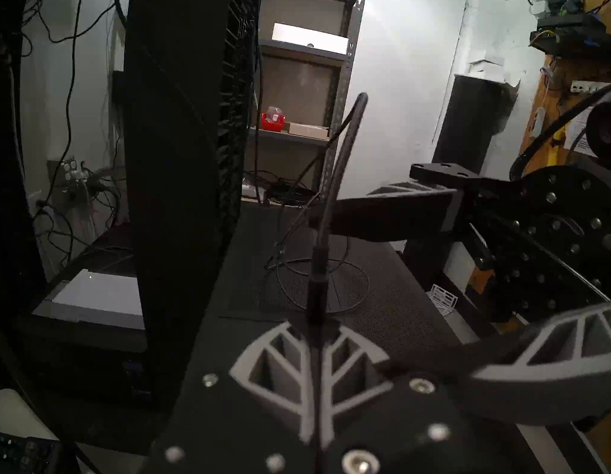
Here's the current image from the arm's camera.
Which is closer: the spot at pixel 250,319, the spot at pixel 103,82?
The spot at pixel 250,319
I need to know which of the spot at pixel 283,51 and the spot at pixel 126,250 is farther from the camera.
The spot at pixel 283,51
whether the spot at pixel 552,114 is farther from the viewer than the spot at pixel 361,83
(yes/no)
No
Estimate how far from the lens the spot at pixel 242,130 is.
Approximately 26.2 inches
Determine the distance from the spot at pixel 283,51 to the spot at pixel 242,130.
Approximately 33.9 inches
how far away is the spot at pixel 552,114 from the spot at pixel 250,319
Approximately 57.1 inches
